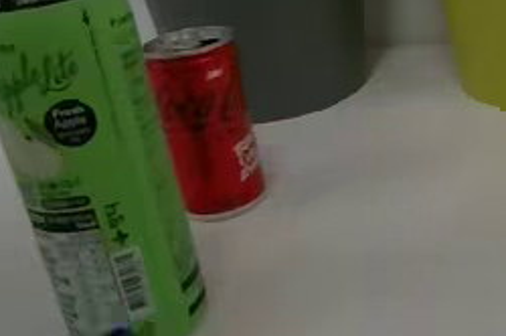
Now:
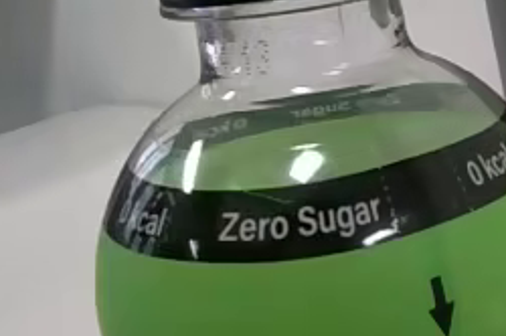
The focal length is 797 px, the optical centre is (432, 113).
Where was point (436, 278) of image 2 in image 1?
[83, 10]
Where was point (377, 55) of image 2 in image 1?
out of view
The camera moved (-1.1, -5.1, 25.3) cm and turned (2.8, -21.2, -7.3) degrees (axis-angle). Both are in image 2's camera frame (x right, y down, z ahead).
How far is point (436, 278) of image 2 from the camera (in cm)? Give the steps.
In image 1: (83, 10)
Lens distortion: small
Without the rotation = (83, 10) rotated by (-2.8, 21.2, 7.3) degrees = (410, 35)
Disparity in y = 35 - 278 = -243 px
Pixels from centre = 35 - 113 = -78 px
Depth = (focal length · move down - pixels from centre · move ahead) / disparity = (797 · (-5.1) - (-78) · 25.3) / (-243) = (-4064.7 - (-1973.4)) / (-243) = -2091.3 / (-243) = 8.6 cm
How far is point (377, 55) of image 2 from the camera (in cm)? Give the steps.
In image 1: out of view, so can't triangulate
Depth ≈ 9.6 cm
